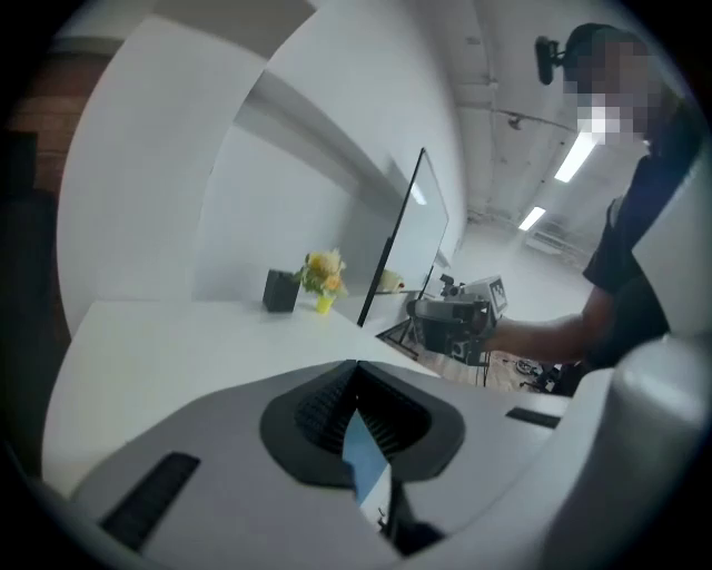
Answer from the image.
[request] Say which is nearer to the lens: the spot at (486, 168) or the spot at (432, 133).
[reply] The spot at (432, 133) is closer to the camera.
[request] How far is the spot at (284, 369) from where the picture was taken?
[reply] The camera is 31.6 centimetres from the spot at (284, 369).
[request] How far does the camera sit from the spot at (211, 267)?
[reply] 52.6 centimetres, roughly.
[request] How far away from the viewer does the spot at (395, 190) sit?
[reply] The camera is 101.7 centimetres from the spot at (395, 190).
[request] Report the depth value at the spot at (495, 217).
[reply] Depth: 350.0 centimetres.
